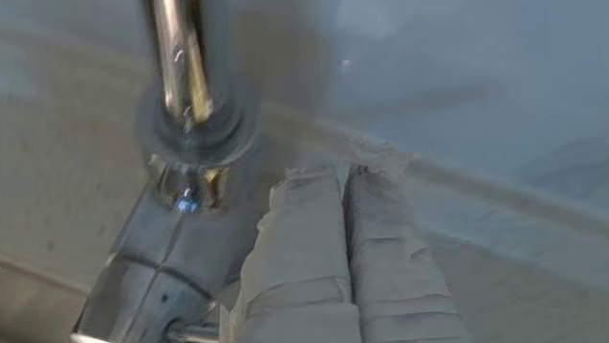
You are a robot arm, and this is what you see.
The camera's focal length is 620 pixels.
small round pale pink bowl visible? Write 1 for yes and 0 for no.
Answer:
0
Say whether pixel x=152, y=255 is located less than 4.1 in from the camera that shot this. Write 1 for yes and 0 for no.
Answer:
0
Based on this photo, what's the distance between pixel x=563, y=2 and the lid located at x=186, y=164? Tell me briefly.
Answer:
No lid in view, so I can't say.
How far is pixel x=458, y=9 located from pixel x=439, y=61? Tell me briefly.
Answer:
I'd say 1.0 in.
Depth reading at the faucet located at x=171, y=192? Tell me briefly.
Answer:
The depth is 9.2 in.
